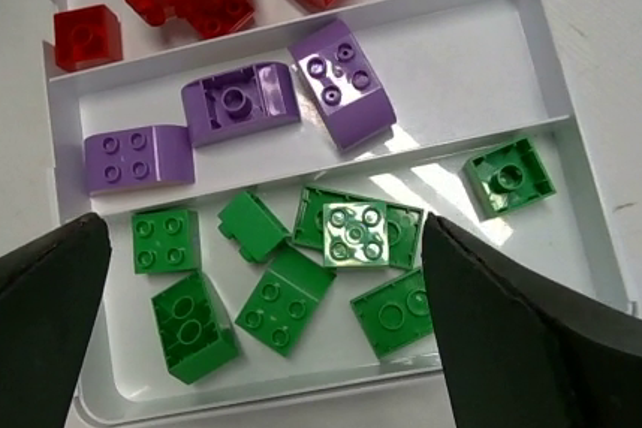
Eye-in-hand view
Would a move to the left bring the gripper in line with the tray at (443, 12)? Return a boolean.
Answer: false
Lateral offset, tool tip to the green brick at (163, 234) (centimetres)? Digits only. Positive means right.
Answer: -6.1
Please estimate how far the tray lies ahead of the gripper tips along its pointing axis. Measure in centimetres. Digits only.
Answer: 19.2
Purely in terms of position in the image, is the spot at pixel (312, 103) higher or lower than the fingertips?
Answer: higher
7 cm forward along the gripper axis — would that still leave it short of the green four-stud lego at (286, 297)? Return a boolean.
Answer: false
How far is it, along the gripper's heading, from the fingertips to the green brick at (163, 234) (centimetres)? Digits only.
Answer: 8.6
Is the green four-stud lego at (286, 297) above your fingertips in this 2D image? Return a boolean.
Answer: false
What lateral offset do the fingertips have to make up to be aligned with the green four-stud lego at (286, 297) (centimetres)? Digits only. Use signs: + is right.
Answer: +0.5
